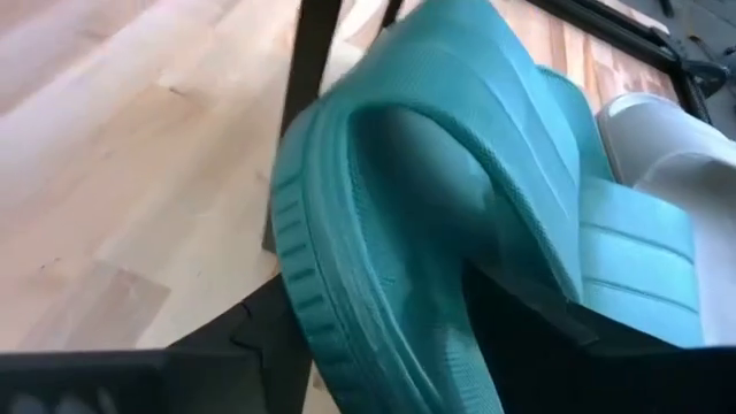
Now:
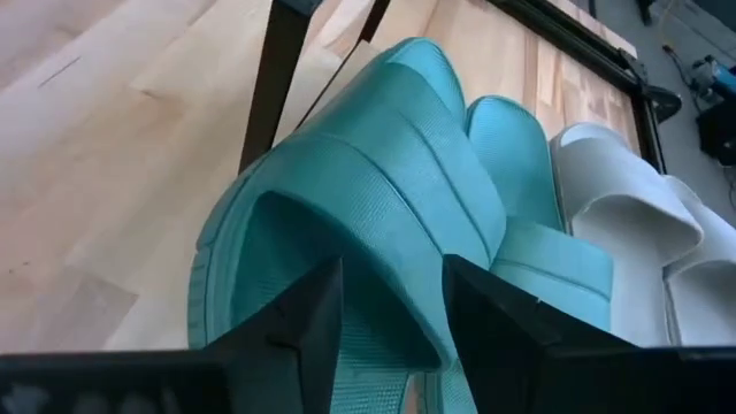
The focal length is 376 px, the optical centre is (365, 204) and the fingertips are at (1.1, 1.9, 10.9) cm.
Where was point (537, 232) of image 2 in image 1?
[606, 191]
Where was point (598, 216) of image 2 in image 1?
[661, 184]
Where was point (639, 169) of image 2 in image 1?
[700, 128]
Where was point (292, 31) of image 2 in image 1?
out of view
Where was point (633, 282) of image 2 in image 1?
[709, 250]
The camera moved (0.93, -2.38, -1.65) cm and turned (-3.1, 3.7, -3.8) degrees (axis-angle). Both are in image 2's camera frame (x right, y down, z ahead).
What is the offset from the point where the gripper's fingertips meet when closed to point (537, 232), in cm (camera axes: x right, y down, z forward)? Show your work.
Match in image 1: (606, 191)
Lens distortion: small
With the camera's turn undone = (606, 191) rotated by (3.1, -3.7, 3.8) degrees = (575, 186)
Shift in y = 186 - 232 = -46 px
Pixels from centre = 186 - 204 = -18 px
Depth = (focal length * move down - pixels from centre * move ahead) / shift = (376 * (-2.38) - (-18) * (-1.65)) / (-46) = (-894.88 - 29.7) / (-46) = -924.58 / (-46) = 20.1 cm
Right of the camera = (x - centre x) * depth / focal length = (537 - 365) * 20.1 / 376 = 9.2 cm
Down from the camera = (y - centre y) * depth / focal length = (232 - 204) * 20.1 / 376 = 1.5 cm
From the fingertips = (right, down, depth) - fingertips = (9.2, 1.5, 20.1) - (1.1, 1.9, 10.9) = (8.1, -0.4, 9.2) cm
Is that point where the fingertips would close? no
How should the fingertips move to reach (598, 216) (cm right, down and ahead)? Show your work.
Match in image 1: (661, 184)
Lens distortion: small
With the camera's turn undone = (661, 184) rotated by (3.1, -3.7, 3.8) degrees = (626, 183)
Shift in y = 183 - 216 = -33 px
Pixels from centre = 183 - 204 = -21 px
Depth = (focal length * move down - pixels from centre * move ahead) / shift = (376 * (-2.38) - (-21) * (-1.65)) / (-33) = (-894.88 - 34.65) / (-33) = -929.53 / (-33) = 28.2 cm
Right of the camera: about 17.7 cm
Down from the camera: about 1.0 cm
From the fingertips = (right, down, depth) - fingertips = (17.7, 1.0, 28.2) - (1.1, 1.9, 10.9) = (16.6, -0.9, 17.3) cm
Is that point where the fingertips would close? no
